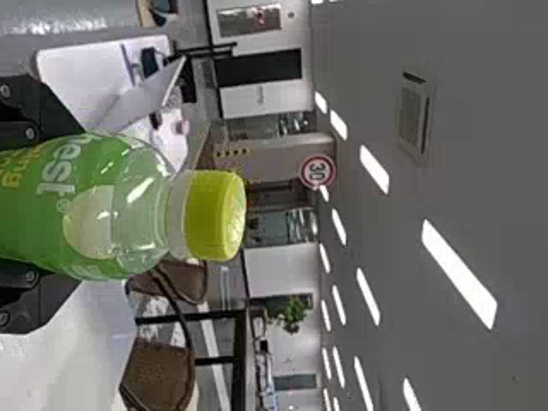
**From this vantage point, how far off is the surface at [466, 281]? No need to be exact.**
3.3 meters

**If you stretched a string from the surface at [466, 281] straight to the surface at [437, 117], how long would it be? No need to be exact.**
1.5 meters

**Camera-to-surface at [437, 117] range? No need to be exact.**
3.5 meters

